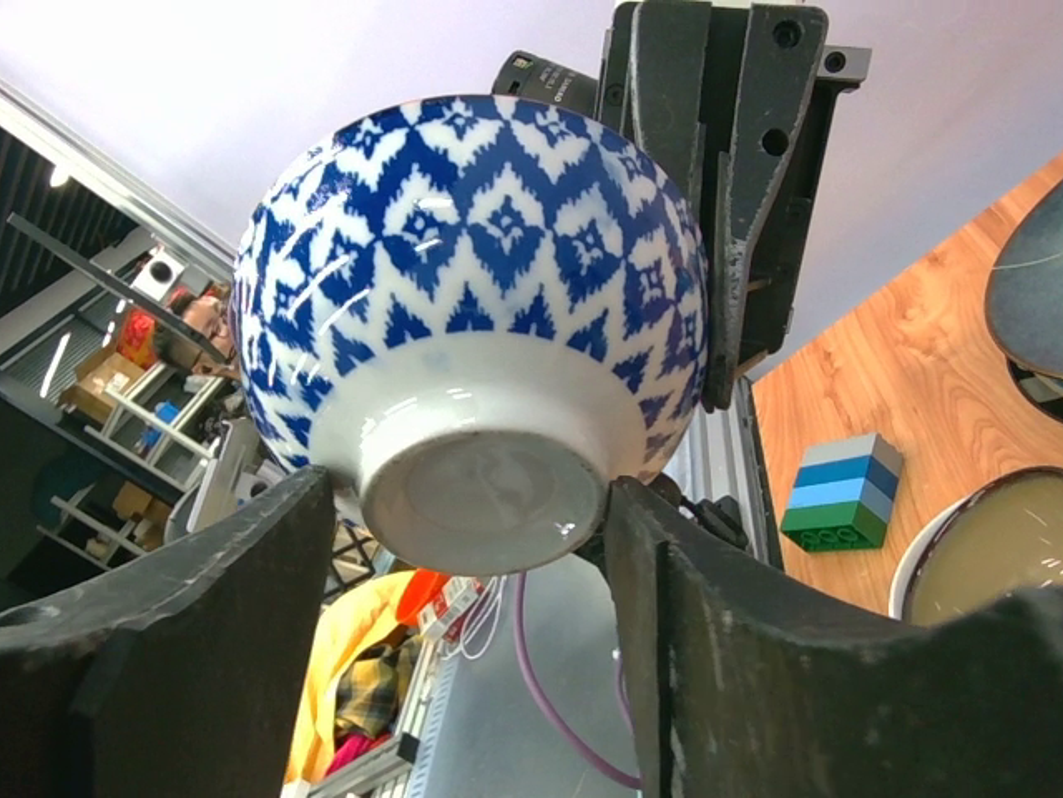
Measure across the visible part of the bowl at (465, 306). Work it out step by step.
Real size ≈ 9.8 cm
Opposite edges: (296, 159), (650, 477)
Size in the image = √((650 − 296)² + (477 − 159)²) = 476 px
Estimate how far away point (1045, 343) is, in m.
0.411
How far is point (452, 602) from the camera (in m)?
0.939
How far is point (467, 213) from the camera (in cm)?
12.5
